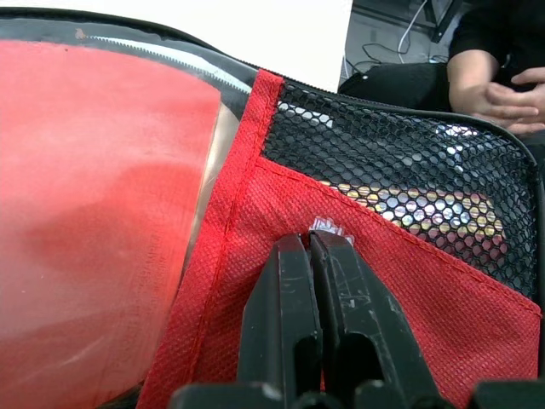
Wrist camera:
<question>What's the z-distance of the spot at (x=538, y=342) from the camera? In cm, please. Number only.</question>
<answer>10.6</answer>
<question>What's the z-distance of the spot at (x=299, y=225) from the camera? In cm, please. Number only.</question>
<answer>10.4</answer>
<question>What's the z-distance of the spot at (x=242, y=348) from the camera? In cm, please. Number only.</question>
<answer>6.2</answer>
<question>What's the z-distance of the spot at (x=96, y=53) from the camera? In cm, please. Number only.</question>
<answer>12.4</answer>
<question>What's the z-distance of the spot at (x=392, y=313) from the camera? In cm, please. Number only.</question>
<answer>6.4</answer>
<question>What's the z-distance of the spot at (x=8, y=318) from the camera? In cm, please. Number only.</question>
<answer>8.2</answer>
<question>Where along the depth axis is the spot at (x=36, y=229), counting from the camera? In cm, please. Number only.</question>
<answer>9.2</answer>
